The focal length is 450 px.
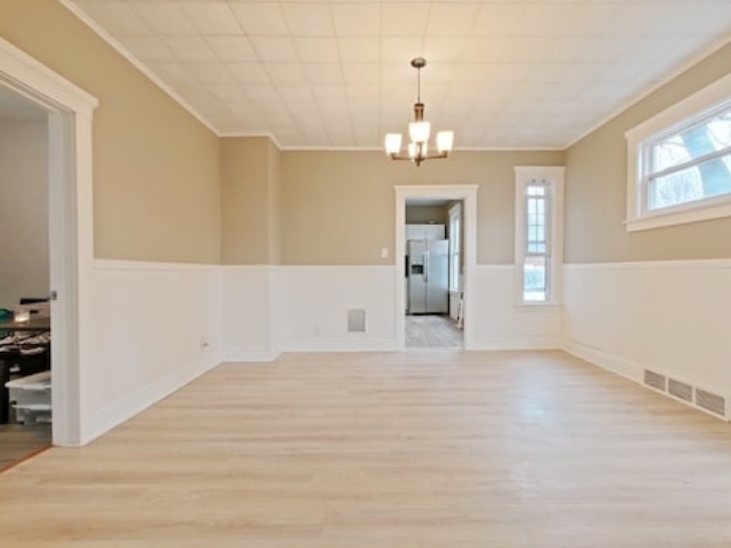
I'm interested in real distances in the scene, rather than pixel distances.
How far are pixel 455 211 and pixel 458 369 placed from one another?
522cm

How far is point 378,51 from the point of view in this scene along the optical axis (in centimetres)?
321

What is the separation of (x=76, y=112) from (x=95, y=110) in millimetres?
224

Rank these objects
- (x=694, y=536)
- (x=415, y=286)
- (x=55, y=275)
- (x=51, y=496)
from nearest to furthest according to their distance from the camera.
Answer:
(x=694, y=536), (x=51, y=496), (x=55, y=275), (x=415, y=286)

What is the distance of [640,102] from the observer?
4.08m

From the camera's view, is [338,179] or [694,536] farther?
[338,179]

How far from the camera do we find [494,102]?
13.9ft

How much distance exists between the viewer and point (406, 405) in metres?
3.47

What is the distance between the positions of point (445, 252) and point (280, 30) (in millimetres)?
7660

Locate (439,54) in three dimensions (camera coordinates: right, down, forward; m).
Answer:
(0.54, -1.60, 3.25)

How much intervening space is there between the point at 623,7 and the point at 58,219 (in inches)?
141

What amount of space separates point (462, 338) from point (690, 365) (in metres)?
3.31

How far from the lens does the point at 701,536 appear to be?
1743 mm

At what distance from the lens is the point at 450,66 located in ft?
11.4

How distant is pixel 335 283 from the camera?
591 centimetres

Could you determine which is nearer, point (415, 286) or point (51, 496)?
point (51, 496)

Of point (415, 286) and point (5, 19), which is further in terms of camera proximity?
point (415, 286)

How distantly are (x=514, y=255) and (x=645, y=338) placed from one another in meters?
2.11

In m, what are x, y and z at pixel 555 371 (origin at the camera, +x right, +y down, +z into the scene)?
(1.96, 1.00, 4.56)

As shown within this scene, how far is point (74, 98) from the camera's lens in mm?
2718

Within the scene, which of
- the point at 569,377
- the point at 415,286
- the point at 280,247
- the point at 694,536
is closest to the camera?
the point at 694,536

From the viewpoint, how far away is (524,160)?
5.80 metres

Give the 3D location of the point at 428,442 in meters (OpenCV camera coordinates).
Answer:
(0.39, 1.02, 2.74)
